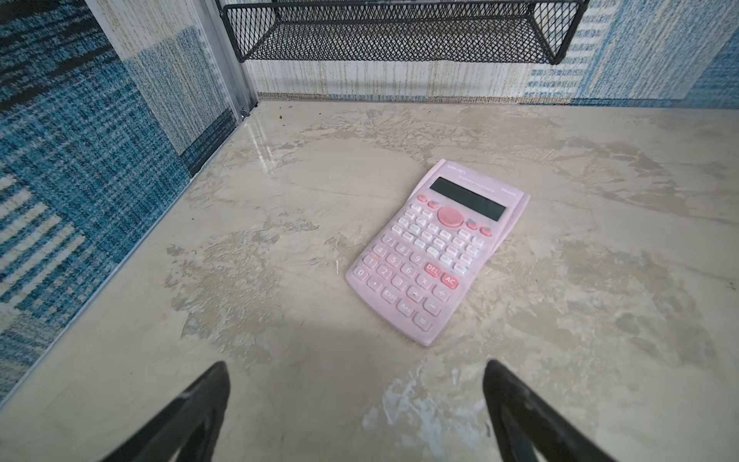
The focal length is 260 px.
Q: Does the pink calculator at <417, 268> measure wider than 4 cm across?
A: Yes
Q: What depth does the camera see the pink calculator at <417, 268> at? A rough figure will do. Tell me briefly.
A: Looking through the camera, the pink calculator at <417, 268> is about 19 cm away.
